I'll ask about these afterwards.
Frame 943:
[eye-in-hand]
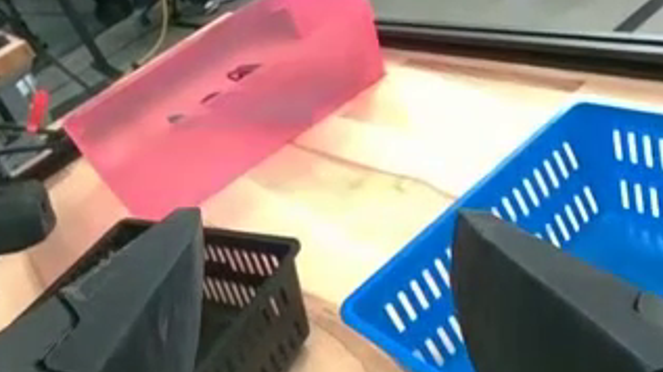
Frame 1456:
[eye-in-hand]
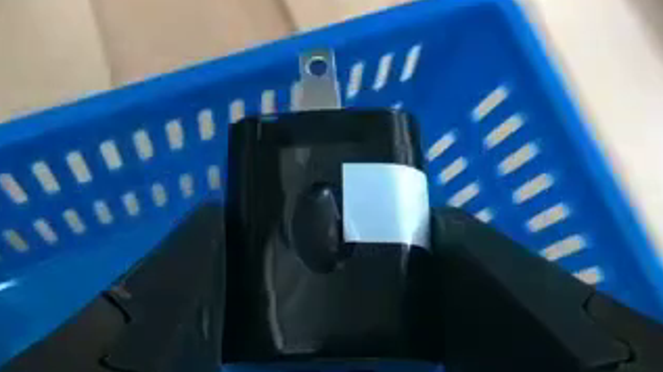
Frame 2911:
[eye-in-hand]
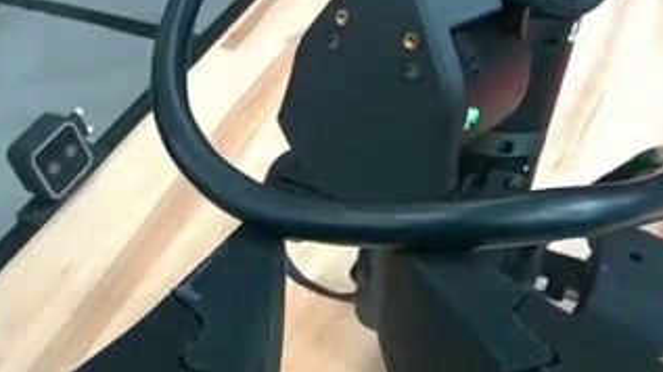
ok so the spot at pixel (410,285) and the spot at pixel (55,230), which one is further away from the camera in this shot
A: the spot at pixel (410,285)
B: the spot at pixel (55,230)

B

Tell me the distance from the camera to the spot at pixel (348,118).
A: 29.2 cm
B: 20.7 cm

B

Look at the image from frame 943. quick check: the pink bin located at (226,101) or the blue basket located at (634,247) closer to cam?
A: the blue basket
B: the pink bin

A

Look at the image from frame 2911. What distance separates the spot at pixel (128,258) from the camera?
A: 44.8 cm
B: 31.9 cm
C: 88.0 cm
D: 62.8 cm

A

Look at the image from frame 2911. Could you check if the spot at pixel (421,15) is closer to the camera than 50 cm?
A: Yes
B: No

A

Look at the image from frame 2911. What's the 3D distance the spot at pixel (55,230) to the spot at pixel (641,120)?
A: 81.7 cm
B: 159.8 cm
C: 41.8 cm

C

